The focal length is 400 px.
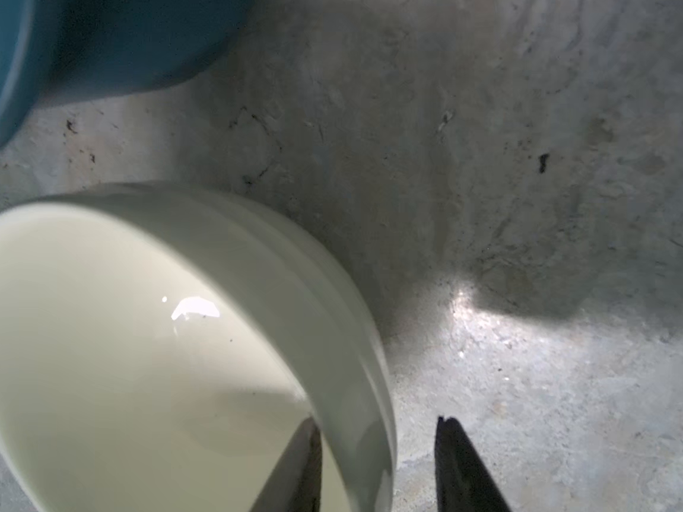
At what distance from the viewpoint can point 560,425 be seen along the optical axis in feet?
0.40

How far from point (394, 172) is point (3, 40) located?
0.09 meters

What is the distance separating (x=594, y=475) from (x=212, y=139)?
0.16 meters

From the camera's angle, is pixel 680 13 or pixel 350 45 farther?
pixel 350 45

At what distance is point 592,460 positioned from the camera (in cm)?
12.2

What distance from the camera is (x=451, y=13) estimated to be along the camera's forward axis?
91 millimetres

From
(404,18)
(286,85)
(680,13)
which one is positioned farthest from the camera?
(286,85)

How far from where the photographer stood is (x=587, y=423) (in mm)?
118

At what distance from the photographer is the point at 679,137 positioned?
0.08 metres

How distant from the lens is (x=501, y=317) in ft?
0.38

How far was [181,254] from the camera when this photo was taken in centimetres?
6.9

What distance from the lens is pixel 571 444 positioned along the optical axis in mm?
123

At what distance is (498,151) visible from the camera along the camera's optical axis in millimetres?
99

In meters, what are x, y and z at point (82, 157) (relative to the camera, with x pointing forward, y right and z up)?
(0.165, -0.102, 0.037)

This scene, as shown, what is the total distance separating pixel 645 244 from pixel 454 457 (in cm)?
6.6

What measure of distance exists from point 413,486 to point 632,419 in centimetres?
8.0

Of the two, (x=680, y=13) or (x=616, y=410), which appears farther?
(x=616, y=410)

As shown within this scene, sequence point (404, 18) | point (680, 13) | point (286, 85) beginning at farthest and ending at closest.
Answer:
1. point (286, 85)
2. point (404, 18)
3. point (680, 13)

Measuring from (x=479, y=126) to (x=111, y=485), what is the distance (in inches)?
5.79

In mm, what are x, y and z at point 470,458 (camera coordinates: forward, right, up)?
(83, 26, -38)

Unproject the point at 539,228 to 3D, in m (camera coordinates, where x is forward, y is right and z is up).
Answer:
(0.102, 0.053, 0.007)

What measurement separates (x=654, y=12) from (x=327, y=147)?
8.5cm

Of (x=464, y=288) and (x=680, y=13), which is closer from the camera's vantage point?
(x=680, y=13)
